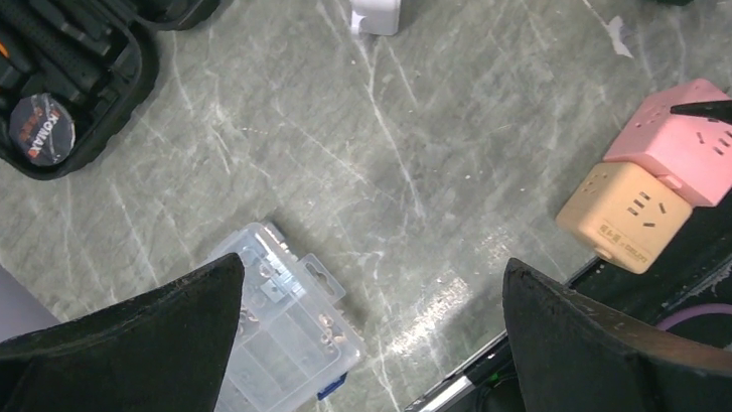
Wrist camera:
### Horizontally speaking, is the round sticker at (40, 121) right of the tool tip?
no

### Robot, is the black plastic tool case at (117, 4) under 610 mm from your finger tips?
yes

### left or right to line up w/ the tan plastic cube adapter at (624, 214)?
right

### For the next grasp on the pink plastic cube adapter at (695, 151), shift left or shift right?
right

